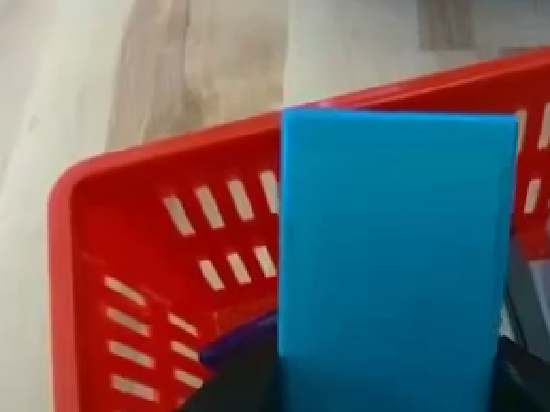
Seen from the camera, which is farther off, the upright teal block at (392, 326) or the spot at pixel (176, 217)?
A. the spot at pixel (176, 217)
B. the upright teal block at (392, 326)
A
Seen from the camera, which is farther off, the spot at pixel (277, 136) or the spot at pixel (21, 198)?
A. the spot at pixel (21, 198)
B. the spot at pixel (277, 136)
A
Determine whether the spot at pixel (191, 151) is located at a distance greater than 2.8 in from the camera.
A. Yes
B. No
A
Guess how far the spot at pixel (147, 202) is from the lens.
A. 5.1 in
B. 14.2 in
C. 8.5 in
A
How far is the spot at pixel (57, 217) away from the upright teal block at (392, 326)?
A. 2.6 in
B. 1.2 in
A
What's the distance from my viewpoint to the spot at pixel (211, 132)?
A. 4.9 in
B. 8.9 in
A
